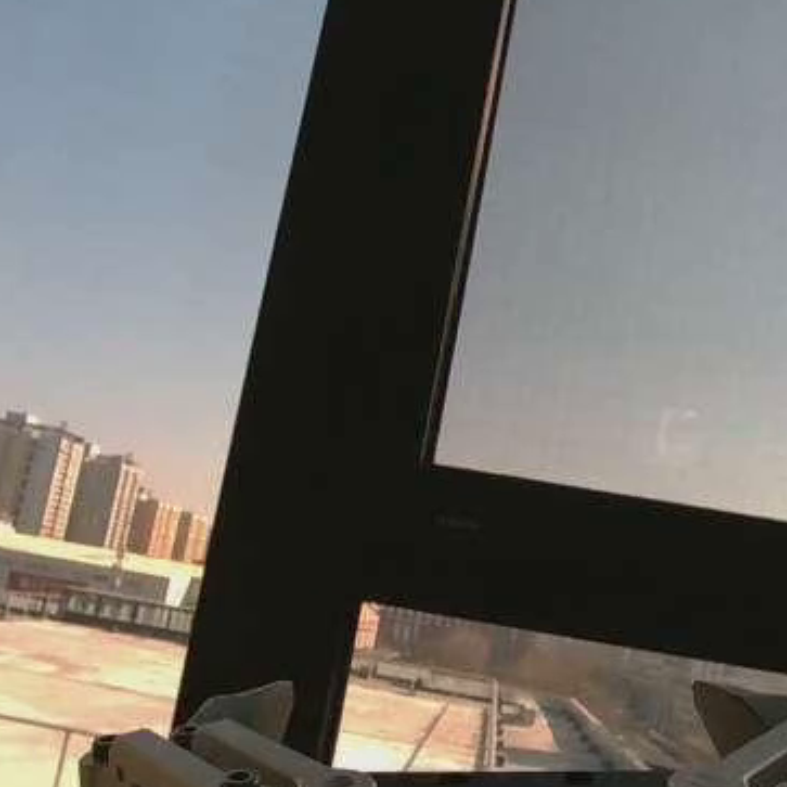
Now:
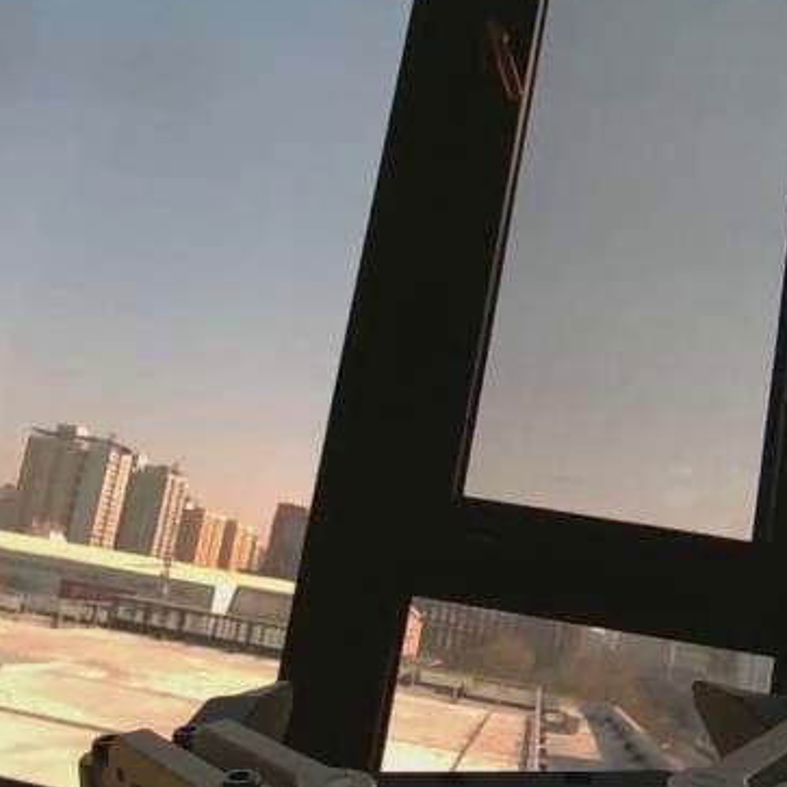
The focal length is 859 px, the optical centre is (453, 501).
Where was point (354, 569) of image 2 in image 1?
[308, 559]
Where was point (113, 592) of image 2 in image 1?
[64, 584]
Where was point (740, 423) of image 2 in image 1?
[701, 413]
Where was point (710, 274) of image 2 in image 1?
[671, 262]
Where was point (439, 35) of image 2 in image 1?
[398, 16]
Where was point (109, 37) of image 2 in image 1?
[60, 13]
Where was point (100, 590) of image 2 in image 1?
[50, 582]
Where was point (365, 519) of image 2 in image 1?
[320, 508]
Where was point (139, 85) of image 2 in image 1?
[92, 63]
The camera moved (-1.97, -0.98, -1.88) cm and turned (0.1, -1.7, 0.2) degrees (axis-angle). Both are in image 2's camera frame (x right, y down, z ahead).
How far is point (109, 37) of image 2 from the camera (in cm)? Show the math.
Match in image 1: (60, 13)
Lens distortion: small
Without the rotation = (60, 13) rotated by (-0.1, 1.7, -0.2) degrees = (89, 23)
Disparity in x = 89 − 109 = -20 px
Pixels from centre = 89 − 453 = -364 px
Depth = (focal length × move right − pixels from centre × move ahead) / disparity = (859 × (-1.97) − (-364) × (-1.88)) / (-20) = (-1692.23 − 684.32) / (-20) = -2376.55 / (-20) = 118.8 cm
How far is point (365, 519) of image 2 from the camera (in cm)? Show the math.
Match in image 1: (320, 508)
Lens distortion: small
Without the rotation = (320, 508) rotated by (-0.1, 1.7, -0.2) degrees = (346, 510)
Disparity in x = 346 − 365 = -19 px
Pixels from centre = 346 − 453 = -107 px
Depth = (focal length × move right − pixels from centre × move ahead) / disparity = (859 × (-1.97) − (-107) × (-1.88)) / (-19) = (-1692.23 − 201.16) / (-19) = -1893.39 / (-19) = 99.7 cm
